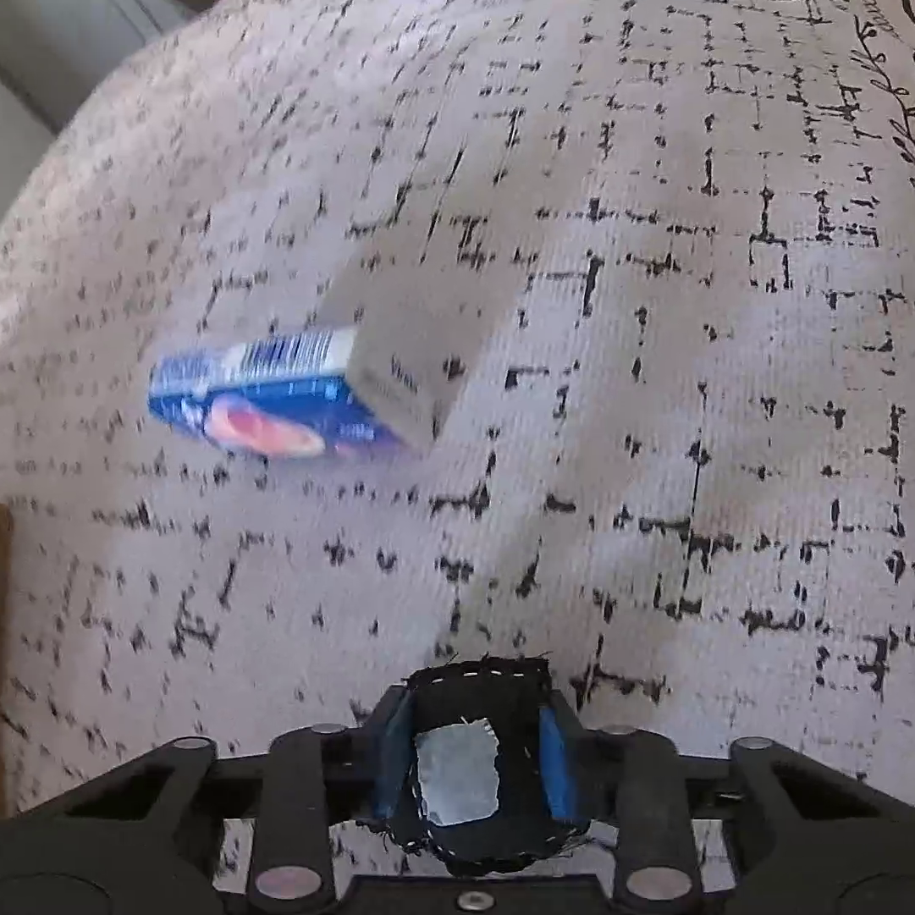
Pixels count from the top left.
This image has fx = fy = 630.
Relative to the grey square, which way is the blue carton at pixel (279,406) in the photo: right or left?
left
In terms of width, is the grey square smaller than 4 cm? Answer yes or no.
yes
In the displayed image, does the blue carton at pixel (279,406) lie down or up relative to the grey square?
up
